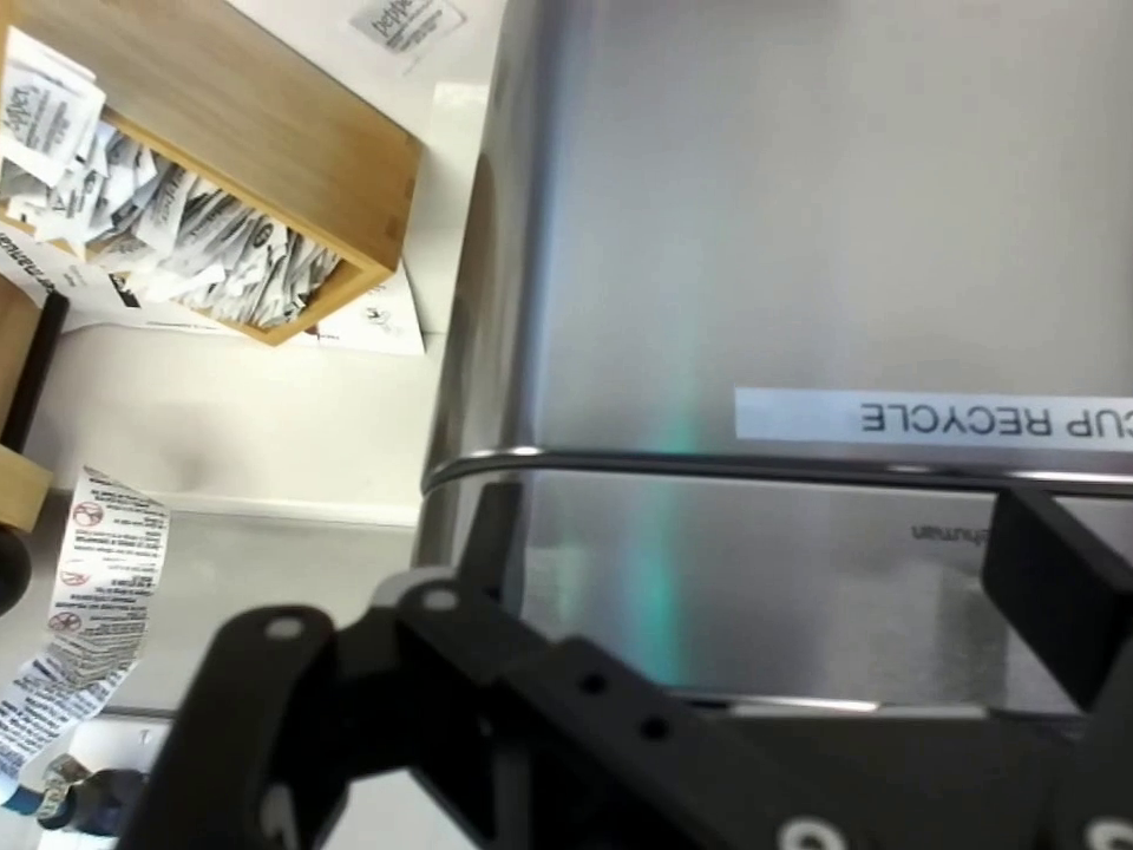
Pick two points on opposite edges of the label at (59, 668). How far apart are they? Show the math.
Real span: about 12.4 cm
Endpoints: (1, 787), (143, 497)
Apparent span = sqrt((143 - 1)^2 + (787 - 497)^2) = 323 px
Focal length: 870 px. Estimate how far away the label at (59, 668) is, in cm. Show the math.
Depth = focal length * real span / apparent span = 870 * 12.4 / 323 = 33.4 cm
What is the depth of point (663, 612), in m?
0.166
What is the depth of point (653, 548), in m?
0.171
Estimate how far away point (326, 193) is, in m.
0.293
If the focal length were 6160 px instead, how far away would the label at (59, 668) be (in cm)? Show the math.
Depth = focal length * real span / apparent span = 6160 * 12.4 / 323 = 236.5 cm
